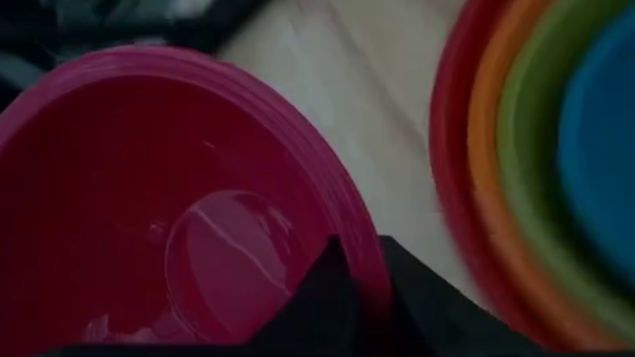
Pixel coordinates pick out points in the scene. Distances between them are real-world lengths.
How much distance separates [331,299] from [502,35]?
0.541 feet

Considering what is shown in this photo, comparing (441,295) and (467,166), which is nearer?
(441,295)

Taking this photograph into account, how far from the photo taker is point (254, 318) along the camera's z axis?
120mm

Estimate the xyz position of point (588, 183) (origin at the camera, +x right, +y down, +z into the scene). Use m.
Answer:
(0.103, 0.002, 0.164)

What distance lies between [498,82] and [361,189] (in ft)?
0.495

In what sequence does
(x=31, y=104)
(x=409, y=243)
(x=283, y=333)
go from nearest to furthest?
(x=283, y=333) → (x=31, y=104) → (x=409, y=243)

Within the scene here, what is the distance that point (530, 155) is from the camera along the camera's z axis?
17.5 cm

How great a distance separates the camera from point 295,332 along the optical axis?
6.1cm

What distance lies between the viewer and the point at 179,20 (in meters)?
0.498

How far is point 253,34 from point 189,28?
3.12 inches

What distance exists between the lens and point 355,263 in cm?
7.8

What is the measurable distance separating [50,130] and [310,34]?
0.356 m

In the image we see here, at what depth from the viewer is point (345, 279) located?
0.259 feet

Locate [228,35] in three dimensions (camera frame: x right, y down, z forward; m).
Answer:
(-0.108, -0.172, 0.525)

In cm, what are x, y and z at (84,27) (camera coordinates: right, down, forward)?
(-23.4, -15.1, 43.4)

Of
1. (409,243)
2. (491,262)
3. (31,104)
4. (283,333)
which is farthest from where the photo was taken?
(409,243)

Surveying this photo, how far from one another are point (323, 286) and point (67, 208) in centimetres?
7.5

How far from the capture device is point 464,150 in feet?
0.608

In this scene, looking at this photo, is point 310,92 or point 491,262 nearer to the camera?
point 491,262

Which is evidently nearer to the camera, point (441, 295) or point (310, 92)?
point (441, 295)

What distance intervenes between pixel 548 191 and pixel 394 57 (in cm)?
20.8

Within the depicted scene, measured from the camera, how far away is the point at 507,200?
0.548 feet

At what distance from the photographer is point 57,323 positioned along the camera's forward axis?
0.112m
